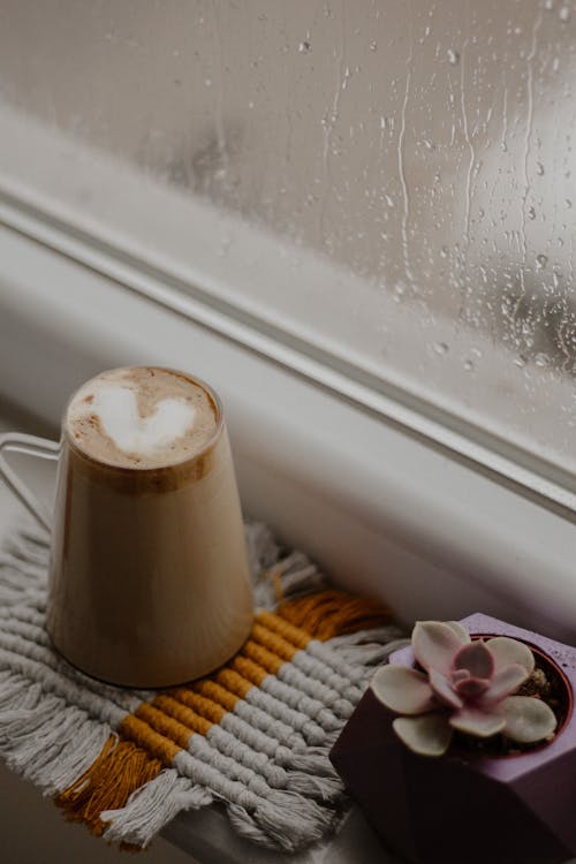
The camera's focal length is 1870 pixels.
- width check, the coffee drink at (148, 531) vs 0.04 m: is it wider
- yep
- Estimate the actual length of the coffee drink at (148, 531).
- The overall length of the coffee drink at (148, 531) works out to 0.134 m.
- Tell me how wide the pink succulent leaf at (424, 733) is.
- The width across the pink succulent leaf at (424, 733) works out to 0.016 m.
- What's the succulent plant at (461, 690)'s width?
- The succulent plant at (461, 690) is roughly 0.069 m across.
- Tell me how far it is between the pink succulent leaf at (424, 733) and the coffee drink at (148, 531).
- The distance separating the pink succulent leaf at (424, 733) and the coffee drink at (148, 531) is roughly 0.142 m.
